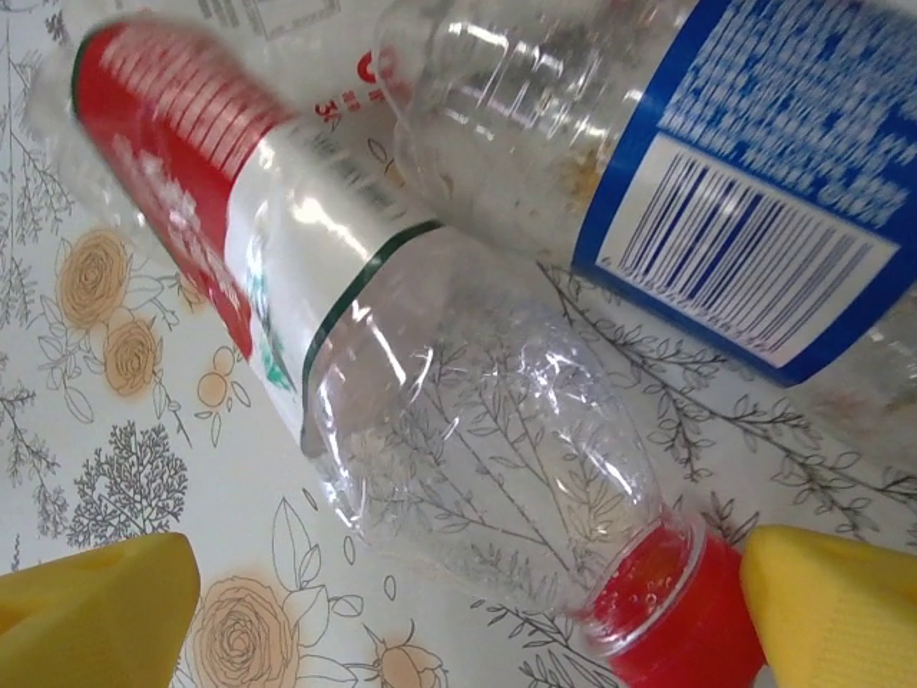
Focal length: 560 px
Q: Plotting raw top-origin pixel (x, y) centers on a standard y-up chart, which point sits nearer the chart's top, the red cap at pixel x=702, y=644 or the bottle at pixel x=705, y=154?
(1) the bottle (2) the red cap
A: 2
Q: If you stood in front of the camera looking at it, would the bottle at pixel x=705, y=154 be on your left?
(1) no (2) yes
A: 2
